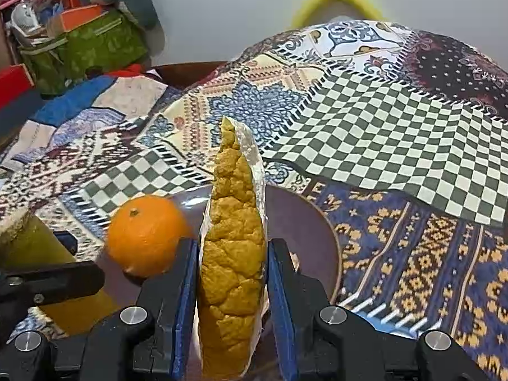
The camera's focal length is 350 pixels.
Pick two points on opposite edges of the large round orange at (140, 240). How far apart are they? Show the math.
True size ≈ 6.4 cm
Endpoints: (122, 269), (169, 199)
Apparent size = √((169 − 122)² + (269 − 199)²) = 84 px
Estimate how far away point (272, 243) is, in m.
0.113
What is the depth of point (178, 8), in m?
1.521
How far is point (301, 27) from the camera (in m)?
1.324
